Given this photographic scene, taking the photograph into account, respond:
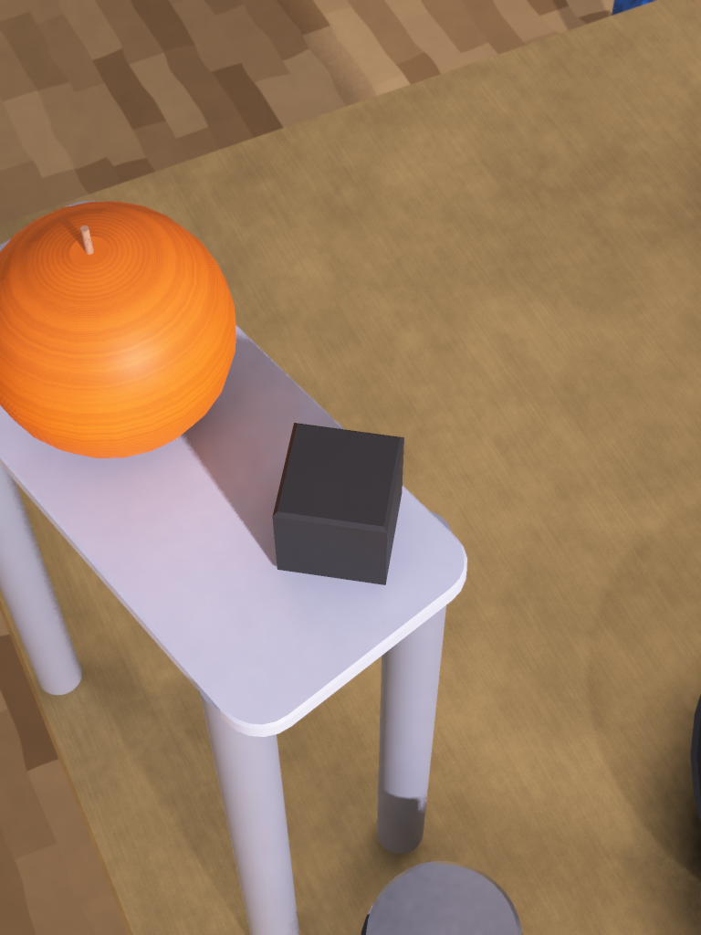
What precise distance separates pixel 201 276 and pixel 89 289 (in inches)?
1.45

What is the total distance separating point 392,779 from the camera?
646 millimetres

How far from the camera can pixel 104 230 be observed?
1.530 feet

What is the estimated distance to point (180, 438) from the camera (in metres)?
0.52

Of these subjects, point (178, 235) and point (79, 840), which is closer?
point (178, 235)

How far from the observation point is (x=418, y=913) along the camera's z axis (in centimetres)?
60.5

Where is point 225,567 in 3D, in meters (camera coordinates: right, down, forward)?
(-0.040, 0.032, 0.489)

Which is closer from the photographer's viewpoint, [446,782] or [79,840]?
[446,782]

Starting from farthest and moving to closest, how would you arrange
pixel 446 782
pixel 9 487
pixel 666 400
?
1. pixel 666 400
2. pixel 446 782
3. pixel 9 487

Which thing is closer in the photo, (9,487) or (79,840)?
(9,487)

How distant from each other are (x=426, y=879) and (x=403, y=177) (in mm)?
492

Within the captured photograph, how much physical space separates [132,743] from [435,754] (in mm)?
150

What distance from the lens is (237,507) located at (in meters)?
0.50

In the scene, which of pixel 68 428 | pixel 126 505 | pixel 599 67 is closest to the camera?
pixel 68 428

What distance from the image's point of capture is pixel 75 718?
759 mm

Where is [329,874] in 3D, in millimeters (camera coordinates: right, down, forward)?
(-10, 191, 715)

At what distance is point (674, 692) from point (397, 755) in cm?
20.4

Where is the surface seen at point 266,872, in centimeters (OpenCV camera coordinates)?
(-3.3, 15.7, 59.0)

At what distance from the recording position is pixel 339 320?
89.7 centimetres

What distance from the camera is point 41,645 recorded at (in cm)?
72.0

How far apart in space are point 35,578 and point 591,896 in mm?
296

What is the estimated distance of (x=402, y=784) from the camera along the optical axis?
647mm

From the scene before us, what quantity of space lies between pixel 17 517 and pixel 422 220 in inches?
15.63
